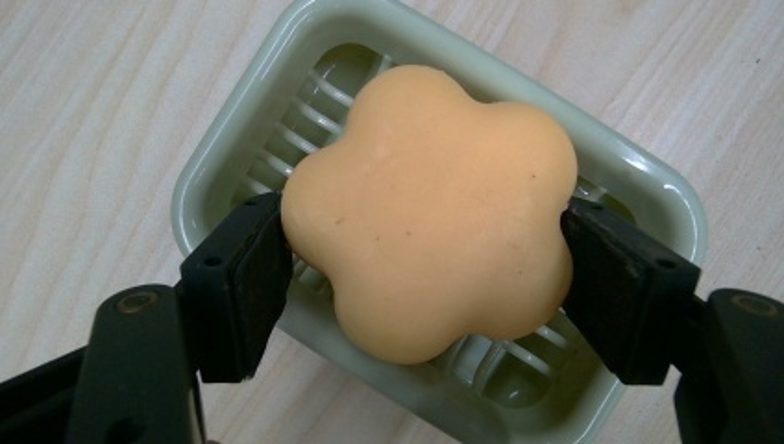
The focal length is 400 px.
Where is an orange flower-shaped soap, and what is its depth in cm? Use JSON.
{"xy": [426, 202], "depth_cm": 8.0}
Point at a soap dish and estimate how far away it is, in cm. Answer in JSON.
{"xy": [529, 389], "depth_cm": 11.5}
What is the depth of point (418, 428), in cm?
13.0
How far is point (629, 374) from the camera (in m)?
0.074
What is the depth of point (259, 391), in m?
0.132
